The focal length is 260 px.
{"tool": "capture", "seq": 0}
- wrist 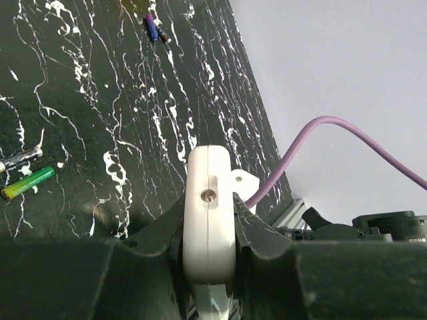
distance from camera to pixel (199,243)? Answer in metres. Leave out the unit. 0.081
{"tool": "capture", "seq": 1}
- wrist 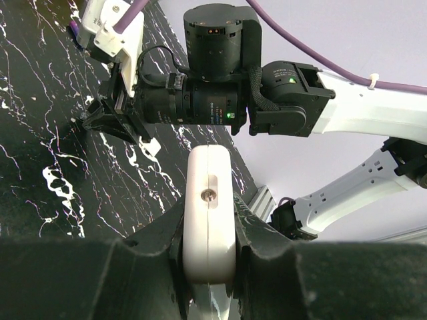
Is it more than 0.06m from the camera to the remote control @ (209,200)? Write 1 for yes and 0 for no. 1
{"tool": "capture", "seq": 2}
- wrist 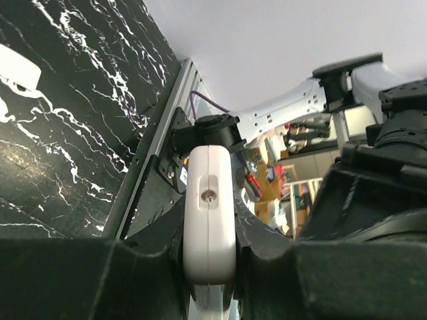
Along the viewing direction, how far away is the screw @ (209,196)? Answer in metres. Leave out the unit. 0.089
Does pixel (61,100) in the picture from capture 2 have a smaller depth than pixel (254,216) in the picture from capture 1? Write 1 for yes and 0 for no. 0
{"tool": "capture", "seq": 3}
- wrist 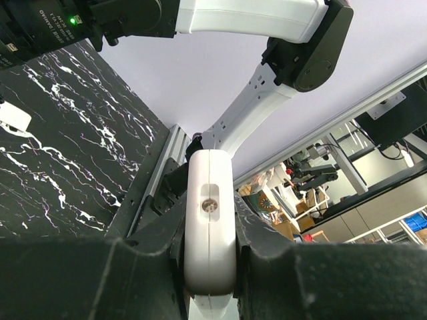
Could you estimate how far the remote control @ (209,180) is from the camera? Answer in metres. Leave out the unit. 0.093
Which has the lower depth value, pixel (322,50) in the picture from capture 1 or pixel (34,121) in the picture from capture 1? pixel (34,121) in the picture from capture 1
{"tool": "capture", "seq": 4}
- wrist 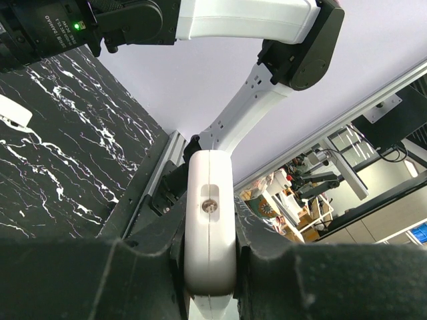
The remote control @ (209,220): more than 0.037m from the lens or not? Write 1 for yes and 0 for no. 1
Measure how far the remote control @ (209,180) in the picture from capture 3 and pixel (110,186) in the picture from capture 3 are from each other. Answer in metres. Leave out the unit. 0.392
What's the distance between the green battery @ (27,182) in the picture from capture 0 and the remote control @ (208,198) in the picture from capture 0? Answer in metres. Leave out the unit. 0.212
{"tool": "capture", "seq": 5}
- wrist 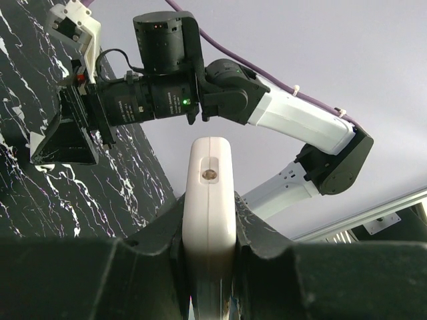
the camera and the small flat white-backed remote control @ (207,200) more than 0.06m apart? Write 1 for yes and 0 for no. 1
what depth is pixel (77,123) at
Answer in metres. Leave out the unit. 0.285
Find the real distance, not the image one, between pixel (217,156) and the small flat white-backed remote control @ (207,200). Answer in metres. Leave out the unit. 0.021
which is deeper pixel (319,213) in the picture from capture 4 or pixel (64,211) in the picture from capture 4 pixel (319,213) in the picture from capture 4
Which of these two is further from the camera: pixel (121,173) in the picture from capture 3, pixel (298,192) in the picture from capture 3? pixel (298,192) in the picture from capture 3
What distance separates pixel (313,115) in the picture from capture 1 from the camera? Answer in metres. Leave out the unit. 0.275
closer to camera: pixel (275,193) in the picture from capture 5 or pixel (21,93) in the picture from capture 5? pixel (21,93) in the picture from capture 5
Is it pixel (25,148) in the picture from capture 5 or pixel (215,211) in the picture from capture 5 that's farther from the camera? pixel (25,148) in the picture from capture 5
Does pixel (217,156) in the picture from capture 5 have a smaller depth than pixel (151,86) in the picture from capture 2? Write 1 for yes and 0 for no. 1
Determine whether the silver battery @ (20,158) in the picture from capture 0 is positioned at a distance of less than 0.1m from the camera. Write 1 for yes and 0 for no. 0
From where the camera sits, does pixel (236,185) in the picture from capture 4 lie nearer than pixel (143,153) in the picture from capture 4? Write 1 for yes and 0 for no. 0
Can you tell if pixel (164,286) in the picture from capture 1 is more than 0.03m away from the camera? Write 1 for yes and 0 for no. 1
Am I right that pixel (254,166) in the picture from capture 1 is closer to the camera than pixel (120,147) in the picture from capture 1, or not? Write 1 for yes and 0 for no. 0
